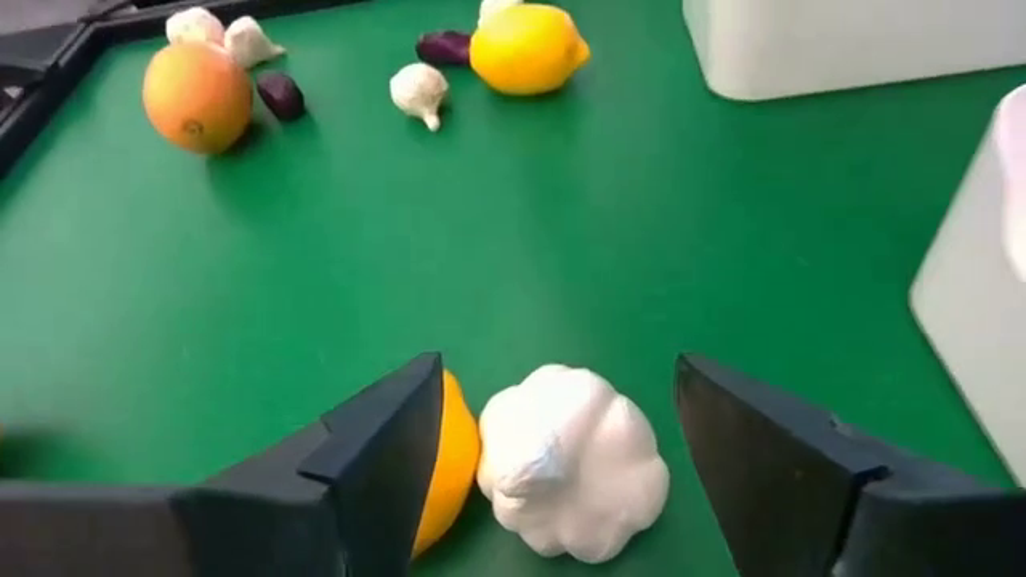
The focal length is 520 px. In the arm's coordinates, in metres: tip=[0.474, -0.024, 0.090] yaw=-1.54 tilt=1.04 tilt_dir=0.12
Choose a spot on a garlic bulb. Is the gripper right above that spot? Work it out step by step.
Garlic bulb: pixel (573, 459)
Where the gripper would land: (578, 461)
Offset right in the picture: about -0.001 m
Offset up in the picture: about 0.000 m
Picture right, in the arm's axes = (cos(yaw), sin(yaw)) = (cos(-1.54), sin(-1.54)) = (0.031, -1.000)
Picture up, in the arm's axes = (-sin(yaw), cos(yaw)) = (1.000, 0.031)
Move = offset right * picture right + offset up * picture up = -0.001 * (0.031, -1.000) + 0.000 * (1.000, 0.031) = (0.000, 0.001) m
Goal = tip + move = (0.474, -0.024) + (0.000, 0.001) = (0.474, -0.023) m
Length of the move = sqrt(0.000^2 + 0.001^2) = 0.001 m
Lined up (within 0.02 m)? 0.001 < 0.02, so yes
